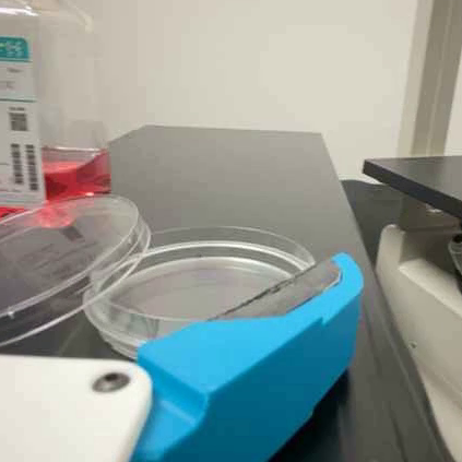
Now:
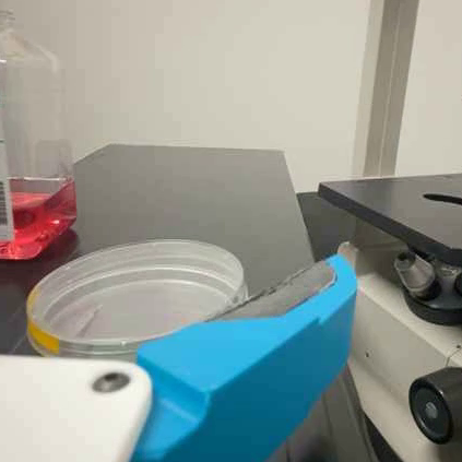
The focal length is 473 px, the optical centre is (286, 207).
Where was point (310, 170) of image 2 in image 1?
[349, 157]
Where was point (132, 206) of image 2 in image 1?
[167, 182]
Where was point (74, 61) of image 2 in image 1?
[113, 45]
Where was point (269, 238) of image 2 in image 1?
[310, 215]
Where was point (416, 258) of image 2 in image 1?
out of view
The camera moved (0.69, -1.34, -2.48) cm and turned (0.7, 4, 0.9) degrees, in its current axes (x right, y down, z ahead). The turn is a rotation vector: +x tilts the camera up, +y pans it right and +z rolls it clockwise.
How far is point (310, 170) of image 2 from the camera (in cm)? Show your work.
Match in image 1: (349, 157)
Lens distortion: small
Without the rotation = (349, 157) rotated by (-0.7, -4, -0.9) degrees = (315, 162)
Disparity in y = 162 - 170 = -8 px, too small to triangulate
Depth by eye ≈ 97.0 cm
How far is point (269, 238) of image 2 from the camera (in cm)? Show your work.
Match in image 1: (310, 215)
Lens distortion: small
Without the rotation = (310, 215) rotated by (-0.7, -4, -0.9) degrees = (277, 221)
Disparity in y = 221 - 238 = -17 px
Pixels from centre = 221 - 207 = 14 px
Depth = (focal length × move down - pixels from centre × move ahead) / disparity = (473 × (-1.34) - 14 × (-2.48)) / (-17) = (-633.82 - (-34.72)) / (-17) = -599.1 / (-17) = 35.2 cm
